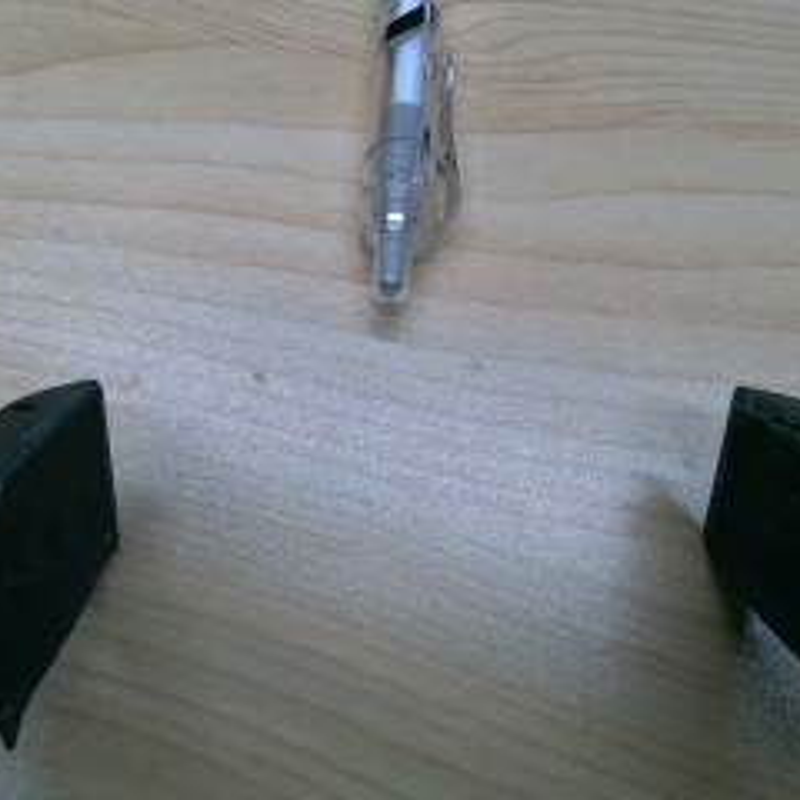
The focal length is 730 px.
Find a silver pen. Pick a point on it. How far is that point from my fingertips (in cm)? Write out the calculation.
Where the fingertips would meet: at (406, 441), depth ≈ 11.2 cm
Silver pen: at (411, 161), depth ≈ 11.8 cm
Ahead = object depth - fingertip depth = 11.8 - 11.2 = 0.6 cm
Right of the fingertips ≈ 0.1 cm
Down from the fingertips ≈ -4.5 cm
Distance = √(ahead² + right² + down²) = √(0.6² + 0.1² + (-4.5)²) = 4.5 cm
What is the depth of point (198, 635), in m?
0.094
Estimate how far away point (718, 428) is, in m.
0.108
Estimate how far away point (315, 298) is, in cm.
11.8
